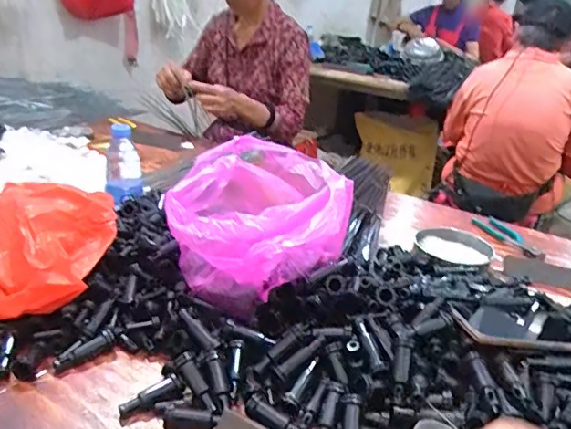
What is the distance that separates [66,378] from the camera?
54.6 centimetres

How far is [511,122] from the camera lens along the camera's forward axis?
1516 mm

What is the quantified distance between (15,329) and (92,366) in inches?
3.89

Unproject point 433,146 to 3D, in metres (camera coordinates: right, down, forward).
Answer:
(0.752, -0.345, 2.568)

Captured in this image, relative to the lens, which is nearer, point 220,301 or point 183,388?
point 183,388

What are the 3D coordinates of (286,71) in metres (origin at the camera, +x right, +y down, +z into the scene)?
(0.004, -0.428, 1.518)

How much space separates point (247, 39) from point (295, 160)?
91.1cm

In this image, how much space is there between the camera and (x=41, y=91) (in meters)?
1.445

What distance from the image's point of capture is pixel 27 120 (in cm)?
136.2

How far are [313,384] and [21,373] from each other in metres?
0.312

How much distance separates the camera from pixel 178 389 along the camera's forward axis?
52.9 centimetres

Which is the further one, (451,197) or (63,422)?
(451,197)

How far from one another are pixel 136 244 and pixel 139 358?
16.7 centimetres

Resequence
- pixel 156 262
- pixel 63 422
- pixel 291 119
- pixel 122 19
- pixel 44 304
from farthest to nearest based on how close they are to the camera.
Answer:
pixel 122 19 → pixel 291 119 → pixel 156 262 → pixel 44 304 → pixel 63 422

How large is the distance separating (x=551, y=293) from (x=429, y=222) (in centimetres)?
28.3

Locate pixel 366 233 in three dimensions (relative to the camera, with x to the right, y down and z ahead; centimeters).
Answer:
(14.1, 3.3, 88.3)

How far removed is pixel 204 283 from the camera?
0.610 meters

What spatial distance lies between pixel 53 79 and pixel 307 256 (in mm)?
1437

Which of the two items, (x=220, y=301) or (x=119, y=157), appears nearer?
(x=220, y=301)

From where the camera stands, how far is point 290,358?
21.53 inches

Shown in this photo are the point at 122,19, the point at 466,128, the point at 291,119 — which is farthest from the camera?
the point at 122,19

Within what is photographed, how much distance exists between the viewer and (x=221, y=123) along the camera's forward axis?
1.731 metres

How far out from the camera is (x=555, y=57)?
1.495 m
